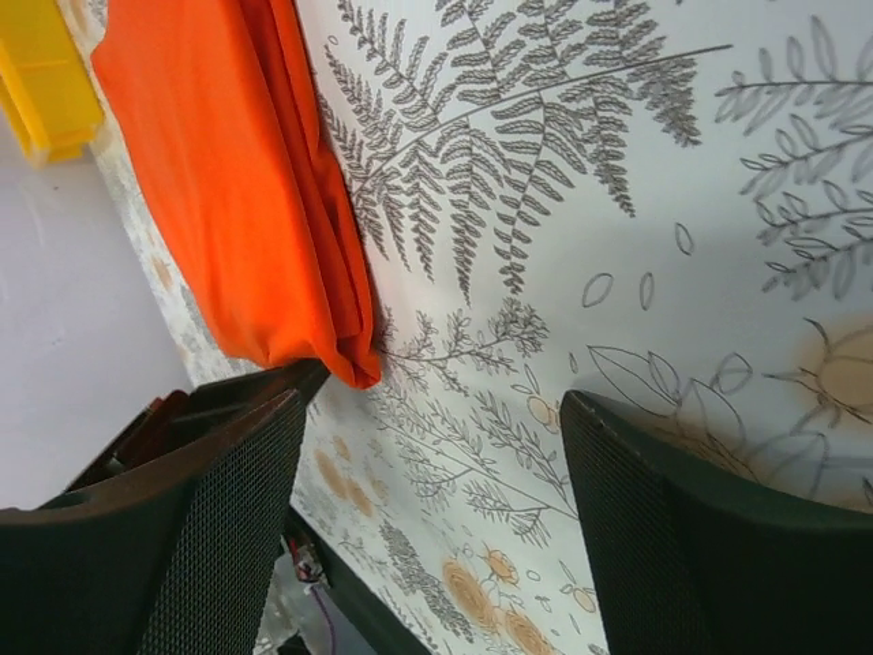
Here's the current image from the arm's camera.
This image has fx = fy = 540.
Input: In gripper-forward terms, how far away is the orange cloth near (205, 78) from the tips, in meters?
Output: 0.117 meters
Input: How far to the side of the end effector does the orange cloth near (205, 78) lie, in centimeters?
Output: 8.5 centimeters left
